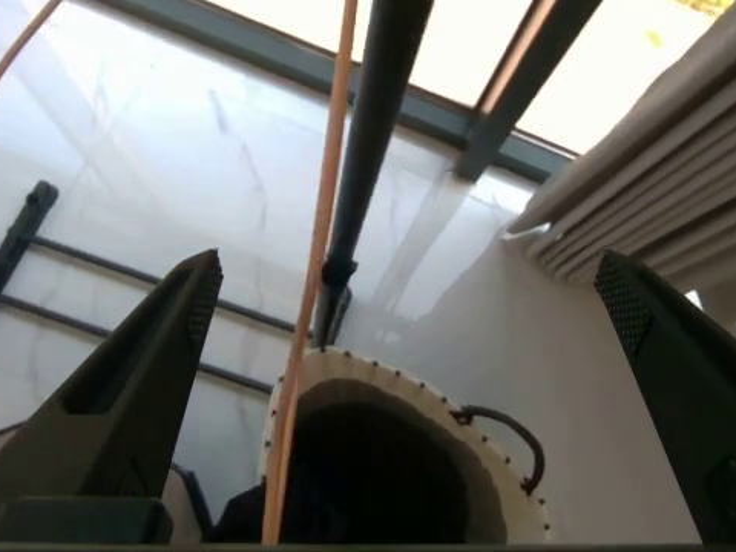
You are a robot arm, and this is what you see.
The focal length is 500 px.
Estimate depth: the spot at 246,215. Measure in centimetres. No need to be exact. Number only. Answer: 108
Estimate depth: the spot at 26,186. Measure in centimetres. No need to be exact. Number only. Answer: 103
Estimate depth: the spot at 249,266. Measure in centimetres. No need to be exact. Number only. Answer: 107
Estimate depth: the spot at 523,264. Measure in centimetres. No need to be exact. Number only. Answer: 118
Estimate depth: the spot at 514,304. Measure in centimetres. No need to be exact. Number only. Answer: 116
Estimate depth: the spot at 216,440. Measure in centimetres. No need to be exact. Number only. Answer: 101
Tell me how far it is between the spot at 246,215 and the spot at 216,440. Measure in centimetres. No need to be exact. Number only. Answer: 48
